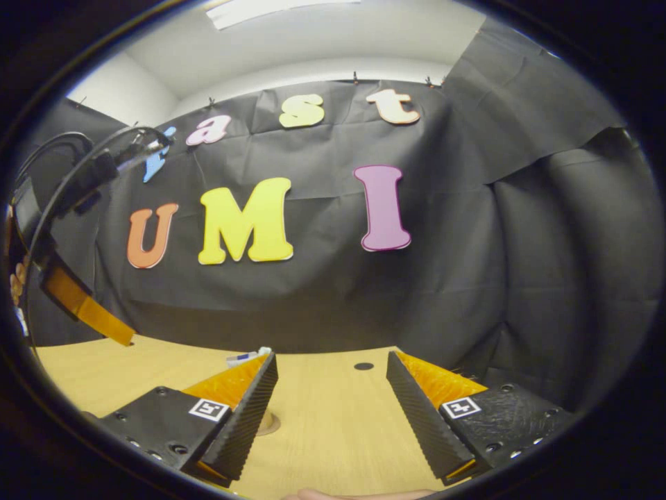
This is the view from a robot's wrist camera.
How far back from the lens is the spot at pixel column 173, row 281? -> 68.0cm
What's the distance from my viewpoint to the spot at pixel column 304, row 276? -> 66.9cm
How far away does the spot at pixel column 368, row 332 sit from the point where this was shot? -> 65.1cm
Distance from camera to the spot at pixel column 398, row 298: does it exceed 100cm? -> no
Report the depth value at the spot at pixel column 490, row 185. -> 61.1cm
